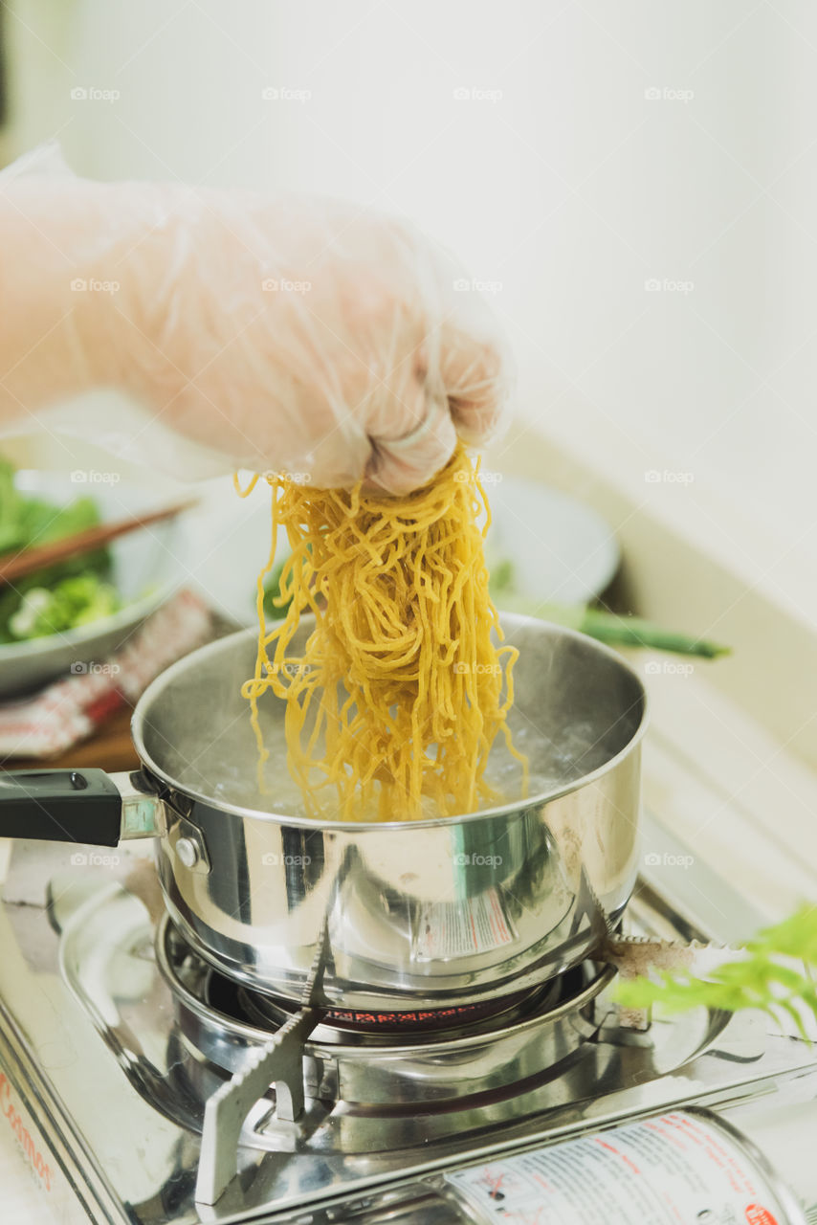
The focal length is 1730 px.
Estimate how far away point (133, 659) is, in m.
0.853
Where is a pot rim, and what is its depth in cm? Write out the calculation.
Pixel: (388, 825)
Edges: (143, 762), (642, 736)
Apparent span = √((642 - 143)² + (762 - 736)²) = 500 px
Real span ≈ 16.8 cm
Distance from the camera = focal length · real span / apparent span = 1730 · 16.8 / 500 = 58.1 cm
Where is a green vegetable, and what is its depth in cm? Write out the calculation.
Pixel: (598, 621)
Edges: (490, 585), (728, 653)
Apparent span = √((728 - 490)² + (653 - 585)²) = 248 px
Real span ≈ 12.4 cm
Distance from the camera = focal length · real span / apparent span = 1730 · 12.4 / 248 = 86.5 cm
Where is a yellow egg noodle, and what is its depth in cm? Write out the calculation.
Pixel: (387, 648)
Edges: (376, 494), (394, 817)
Apparent span = √((394 - 376)² + (817 - 494)²) = 324 px
Real span ≈ 12.3 cm
Distance from the camera = focal length · real span / apparent span = 1730 · 12.3 / 324 = 65.7 cm
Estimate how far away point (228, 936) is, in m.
0.598
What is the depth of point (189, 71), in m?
1.049
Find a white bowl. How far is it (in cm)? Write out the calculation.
Pixel: (516, 538)
Edges: (185, 545), (615, 542)
Apparent span = √((615 - 185)² + (545 - 542)²) = 430 px
Real span ≈ 22.8 cm
Distance from the camera = focal length · real span / apparent span = 1730 · 22.8 / 430 = 91.7 cm
